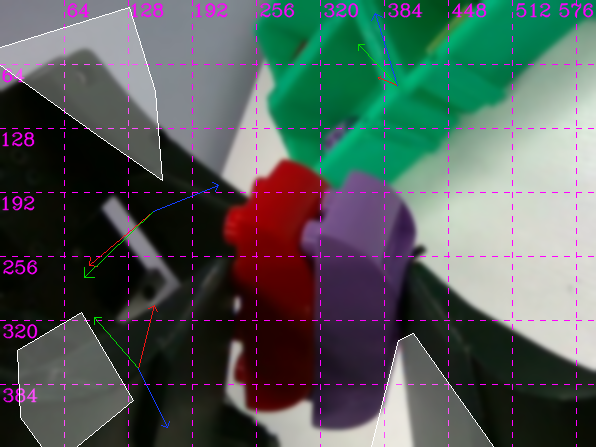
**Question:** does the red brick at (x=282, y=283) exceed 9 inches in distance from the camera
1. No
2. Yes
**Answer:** 1. No

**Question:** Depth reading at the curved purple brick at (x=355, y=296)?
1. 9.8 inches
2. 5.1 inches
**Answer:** 2. 5.1 inches

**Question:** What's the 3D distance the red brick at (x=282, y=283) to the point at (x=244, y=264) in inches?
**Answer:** 0.4 inches

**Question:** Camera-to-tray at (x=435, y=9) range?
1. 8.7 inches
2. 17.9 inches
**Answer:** 2. 17.9 inches

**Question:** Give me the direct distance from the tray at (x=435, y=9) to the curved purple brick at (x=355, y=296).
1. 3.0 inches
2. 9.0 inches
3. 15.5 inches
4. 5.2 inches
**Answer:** 3. 15.5 inches

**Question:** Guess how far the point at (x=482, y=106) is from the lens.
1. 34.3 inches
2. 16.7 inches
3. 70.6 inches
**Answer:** 2. 16.7 inches

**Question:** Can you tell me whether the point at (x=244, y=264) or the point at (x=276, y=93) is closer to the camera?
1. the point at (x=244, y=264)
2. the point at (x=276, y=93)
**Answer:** 1. the point at (x=244, y=264)

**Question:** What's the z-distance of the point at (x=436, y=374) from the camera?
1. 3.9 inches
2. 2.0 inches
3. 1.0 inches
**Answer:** 1. 3.9 inches

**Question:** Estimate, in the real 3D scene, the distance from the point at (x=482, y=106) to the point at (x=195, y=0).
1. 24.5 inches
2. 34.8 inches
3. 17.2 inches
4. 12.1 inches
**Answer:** 3. 17.2 inches

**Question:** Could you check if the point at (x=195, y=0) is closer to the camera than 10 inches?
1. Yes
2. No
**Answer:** 2. No

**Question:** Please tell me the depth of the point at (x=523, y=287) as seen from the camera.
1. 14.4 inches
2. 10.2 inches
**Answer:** 1. 14.4 inches

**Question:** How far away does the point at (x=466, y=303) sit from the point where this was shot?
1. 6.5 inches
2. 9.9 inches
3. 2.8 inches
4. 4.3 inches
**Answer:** 4. 4.3 inches

